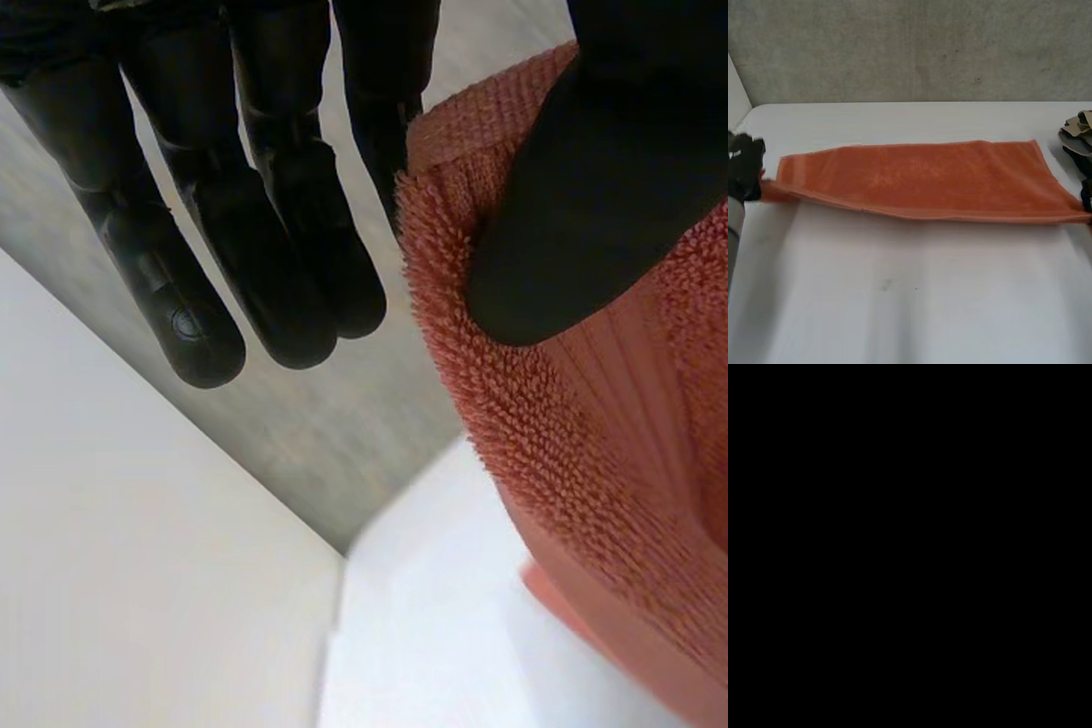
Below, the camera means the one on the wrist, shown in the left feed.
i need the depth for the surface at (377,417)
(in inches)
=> 27.0 in.
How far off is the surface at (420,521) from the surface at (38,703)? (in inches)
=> 14.0 in.
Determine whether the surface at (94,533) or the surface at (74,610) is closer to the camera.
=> The surface at (74,610).
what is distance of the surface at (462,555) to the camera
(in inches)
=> 18.3 in.
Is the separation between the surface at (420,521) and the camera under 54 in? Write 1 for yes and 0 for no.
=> 1
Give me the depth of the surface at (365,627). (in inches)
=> 20.3 in.
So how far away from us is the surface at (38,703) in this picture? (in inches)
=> 13.3 in.
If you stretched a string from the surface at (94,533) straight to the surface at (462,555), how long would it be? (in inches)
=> 11.3 in.
